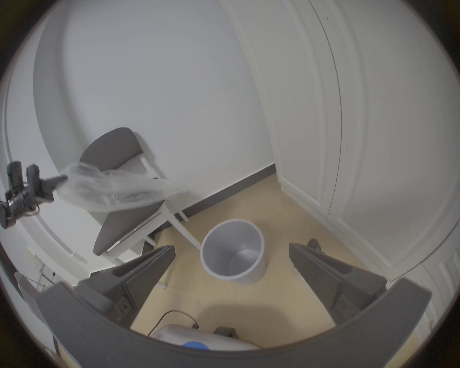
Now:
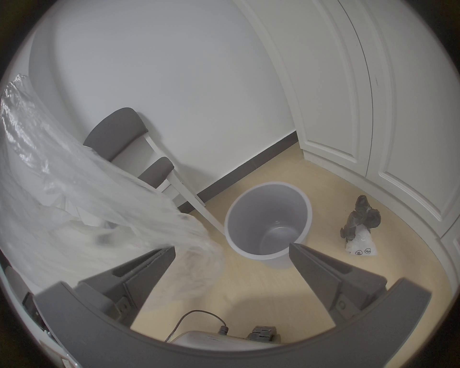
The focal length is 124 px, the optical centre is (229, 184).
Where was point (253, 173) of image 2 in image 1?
[234, 196]
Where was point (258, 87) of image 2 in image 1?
[247, 120]
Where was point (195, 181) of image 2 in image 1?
[182, 198]
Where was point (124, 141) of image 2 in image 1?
[120, 159]
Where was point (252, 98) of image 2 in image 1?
[241, 130]
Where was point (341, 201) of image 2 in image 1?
[303, 234]
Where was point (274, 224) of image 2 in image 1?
[243, 248]
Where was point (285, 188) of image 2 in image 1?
[250, 226]
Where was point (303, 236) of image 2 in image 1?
[252, 268]
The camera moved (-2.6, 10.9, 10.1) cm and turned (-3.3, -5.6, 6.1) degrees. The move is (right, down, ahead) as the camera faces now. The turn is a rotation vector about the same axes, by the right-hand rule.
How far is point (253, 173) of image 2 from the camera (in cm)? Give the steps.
Match in image 1: (234, 196)
Lens distortion: small
Without the rotation = (234, 196) rotated by (3.3, 5.6, -6.1) degrees = (247, 188)
Shift in y = 188 - 173 = 15 px
Pixels from centre = 188 - 184 = 4 px
Depth = (focal length * move down - pixels from centre * move ahead) / shift = (124 * 10.9 - 4 * 10.1) / 15 = (1351.6 - 40.4) / 15 = 1311.2 / 15 = 87.4 cm
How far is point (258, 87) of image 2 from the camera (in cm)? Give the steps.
Match in image 1: (247, 120)
Lens distortion: too large to triangulate
Depth by eye ≈ 62.3 cm
